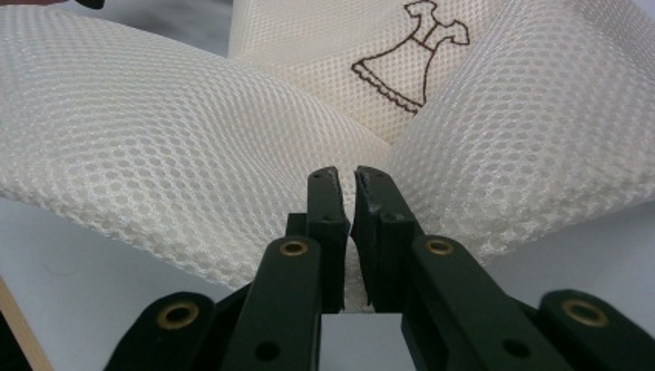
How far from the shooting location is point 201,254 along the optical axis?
94 mm

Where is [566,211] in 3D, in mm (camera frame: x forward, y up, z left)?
(97, -8, -69)

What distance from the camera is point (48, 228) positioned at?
24.3cm

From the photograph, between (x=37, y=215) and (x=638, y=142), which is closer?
(x=638, y=142)

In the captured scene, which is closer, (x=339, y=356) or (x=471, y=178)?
(x=471, y=178)

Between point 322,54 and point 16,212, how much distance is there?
0.261 m

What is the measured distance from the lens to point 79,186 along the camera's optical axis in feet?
0.297

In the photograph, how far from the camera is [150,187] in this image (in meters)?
0.096

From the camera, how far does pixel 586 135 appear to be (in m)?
0.106

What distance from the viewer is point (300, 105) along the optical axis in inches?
6.96

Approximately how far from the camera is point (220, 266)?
0.313ft

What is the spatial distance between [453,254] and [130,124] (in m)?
0.099

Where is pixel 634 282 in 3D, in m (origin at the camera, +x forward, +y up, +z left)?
(0.164, -0.048, -0.151)

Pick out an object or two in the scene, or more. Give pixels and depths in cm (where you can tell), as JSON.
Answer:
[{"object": "dress", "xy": [414, 50]}, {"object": "fabric", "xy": [178, 155], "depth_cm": 10.4}]

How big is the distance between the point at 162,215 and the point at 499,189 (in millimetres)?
98

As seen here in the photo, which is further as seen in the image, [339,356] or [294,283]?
[339,356]

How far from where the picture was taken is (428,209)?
0.384 feet

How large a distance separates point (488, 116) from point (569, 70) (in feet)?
0.121
